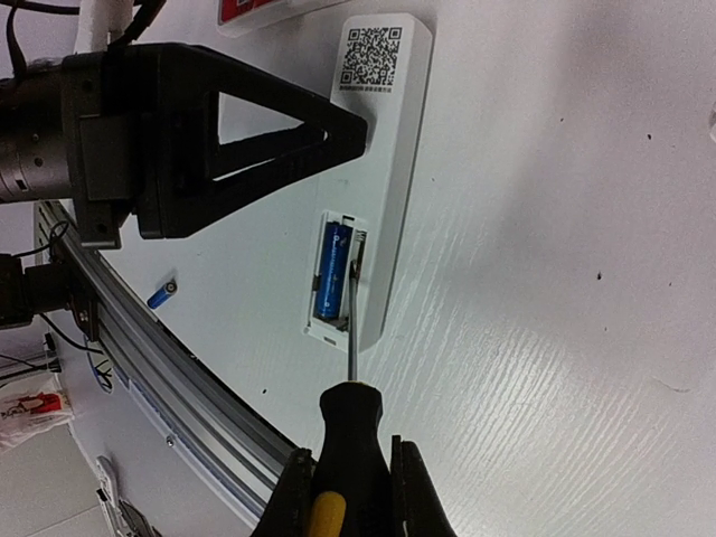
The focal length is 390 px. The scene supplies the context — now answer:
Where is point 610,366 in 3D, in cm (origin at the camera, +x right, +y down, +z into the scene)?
(10.2, 3.8, 12.4)

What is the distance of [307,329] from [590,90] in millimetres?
163

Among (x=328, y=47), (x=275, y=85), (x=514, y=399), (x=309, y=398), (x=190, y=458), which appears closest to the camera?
(x=275, y=85)

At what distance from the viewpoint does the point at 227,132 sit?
0.223 m

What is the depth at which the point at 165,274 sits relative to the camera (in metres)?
0.292

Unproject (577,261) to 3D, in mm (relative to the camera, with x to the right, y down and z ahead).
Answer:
(86, -3, 128)

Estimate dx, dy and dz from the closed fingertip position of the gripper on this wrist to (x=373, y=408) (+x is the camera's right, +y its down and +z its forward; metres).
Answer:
(0.007, -0.015, 0.005)

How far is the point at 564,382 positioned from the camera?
13.5cm

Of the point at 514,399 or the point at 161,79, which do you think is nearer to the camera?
the point at 161,79

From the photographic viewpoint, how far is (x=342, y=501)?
0.230ft

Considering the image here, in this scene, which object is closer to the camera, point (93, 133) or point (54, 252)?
point (93, 133)

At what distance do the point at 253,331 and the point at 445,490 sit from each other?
14.8cm

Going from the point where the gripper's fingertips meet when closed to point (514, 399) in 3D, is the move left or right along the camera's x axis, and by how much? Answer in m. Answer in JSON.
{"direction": "right", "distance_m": 0.071}

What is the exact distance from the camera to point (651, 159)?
0.105 m

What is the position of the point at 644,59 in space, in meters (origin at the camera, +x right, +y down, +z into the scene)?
(0.109, -0.077, 0.098)

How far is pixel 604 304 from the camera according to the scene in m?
0.123

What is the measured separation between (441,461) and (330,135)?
15.9cm

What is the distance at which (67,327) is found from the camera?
48.3cm

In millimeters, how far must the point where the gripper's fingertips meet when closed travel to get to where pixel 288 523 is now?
34

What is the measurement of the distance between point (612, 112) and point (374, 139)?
94mm

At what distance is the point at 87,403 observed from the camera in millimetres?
500

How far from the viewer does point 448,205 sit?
154 mm

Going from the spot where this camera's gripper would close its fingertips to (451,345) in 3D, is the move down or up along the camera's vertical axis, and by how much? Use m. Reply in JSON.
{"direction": "up", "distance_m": 0.019}

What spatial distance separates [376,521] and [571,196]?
12.5 cm

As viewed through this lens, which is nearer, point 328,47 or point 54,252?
point 328,47

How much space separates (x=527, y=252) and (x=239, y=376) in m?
0.202

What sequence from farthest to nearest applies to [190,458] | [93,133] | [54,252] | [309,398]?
[54,252], [190,458], [309,398], [93,133]
